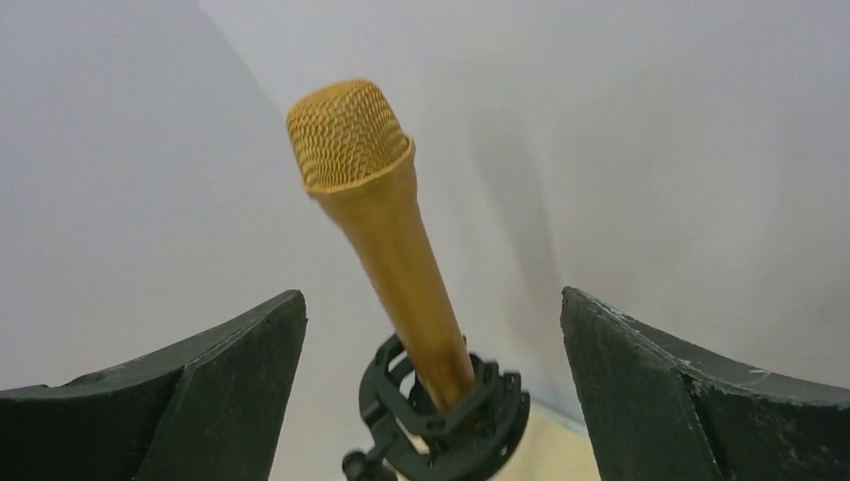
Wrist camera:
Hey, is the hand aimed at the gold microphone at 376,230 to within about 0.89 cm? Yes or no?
No
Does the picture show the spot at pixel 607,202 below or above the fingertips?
Above
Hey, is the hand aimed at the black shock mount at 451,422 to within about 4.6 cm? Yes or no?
No
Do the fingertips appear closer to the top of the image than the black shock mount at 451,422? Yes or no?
Yes
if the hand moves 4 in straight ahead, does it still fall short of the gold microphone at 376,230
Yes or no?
No
